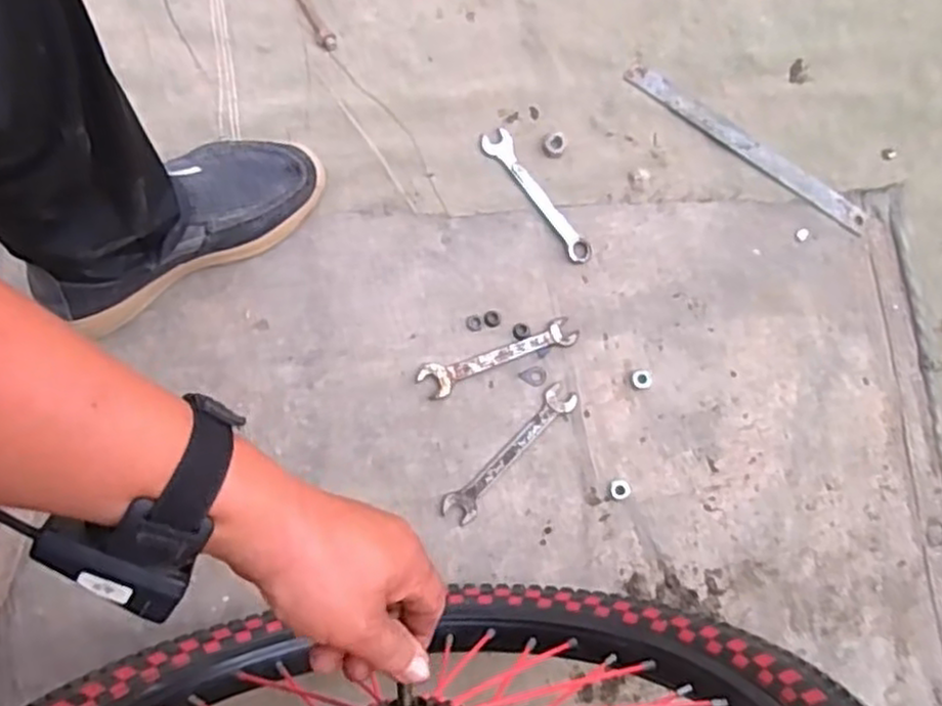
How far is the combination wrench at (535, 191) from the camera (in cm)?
69.3
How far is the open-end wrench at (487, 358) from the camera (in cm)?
67.6
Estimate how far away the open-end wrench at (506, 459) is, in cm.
66.7
